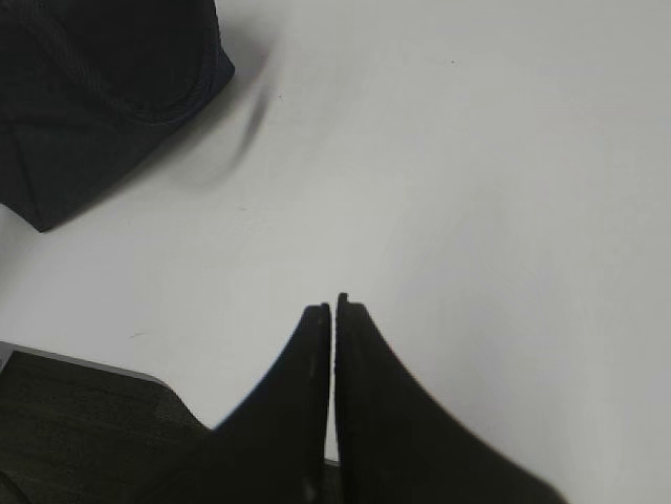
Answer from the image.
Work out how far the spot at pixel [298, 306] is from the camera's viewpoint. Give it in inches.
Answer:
14.3 inches
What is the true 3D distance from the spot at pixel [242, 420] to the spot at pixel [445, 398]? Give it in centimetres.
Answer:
27.4 centimetres
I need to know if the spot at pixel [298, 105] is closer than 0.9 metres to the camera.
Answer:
yes
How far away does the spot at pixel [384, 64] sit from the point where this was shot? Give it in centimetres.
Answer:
51.0 centimetres
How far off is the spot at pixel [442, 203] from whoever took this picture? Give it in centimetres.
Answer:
41.0 centimetres
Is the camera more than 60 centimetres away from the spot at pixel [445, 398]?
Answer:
no
